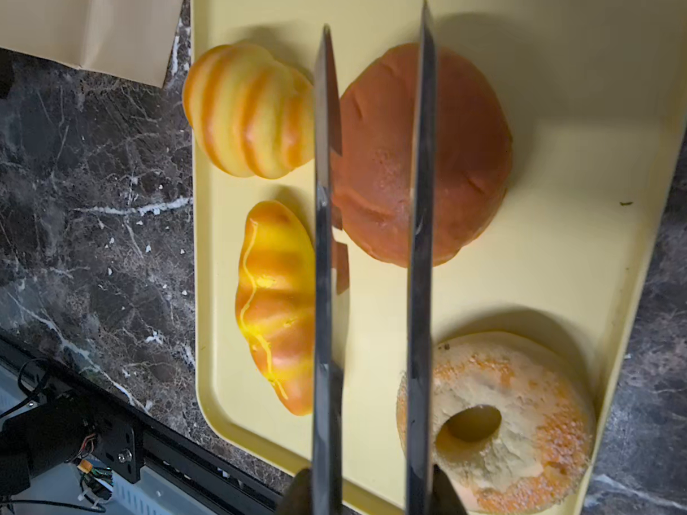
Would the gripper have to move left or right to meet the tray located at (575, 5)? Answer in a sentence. In the photo, the tray located at (575, 5) is found to the right of the gripper.
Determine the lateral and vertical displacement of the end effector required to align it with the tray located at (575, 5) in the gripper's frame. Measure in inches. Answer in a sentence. The sideways and vertical offset from the gripper's axis to the tray located at (575, 5) is 3.5 in right and 4.3 in up.
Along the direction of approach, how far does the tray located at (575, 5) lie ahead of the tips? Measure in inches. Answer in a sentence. Along the gripper's pointing direction, the tray located at (575, 5) lies ahead of the fingertips by 5.2 in.
